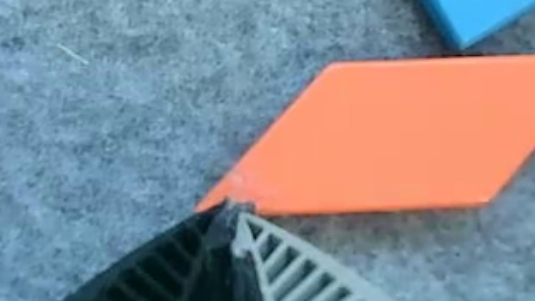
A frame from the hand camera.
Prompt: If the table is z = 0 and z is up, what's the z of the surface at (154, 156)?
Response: 0.0 centimeters

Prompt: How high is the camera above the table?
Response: 13.6 centimeters

